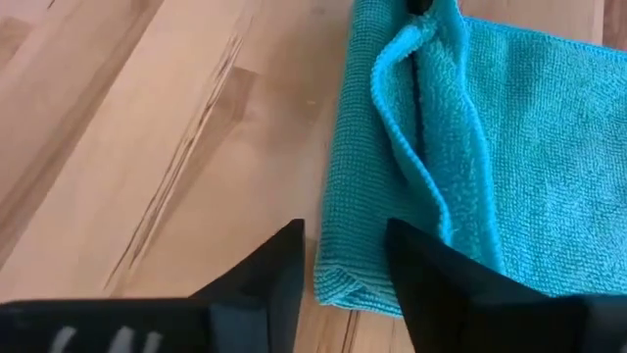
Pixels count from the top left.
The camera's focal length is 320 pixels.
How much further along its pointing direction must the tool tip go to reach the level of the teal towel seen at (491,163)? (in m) The teal towel seen at (491,163) is 0.027 m ahead.
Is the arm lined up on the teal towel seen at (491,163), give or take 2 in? No.
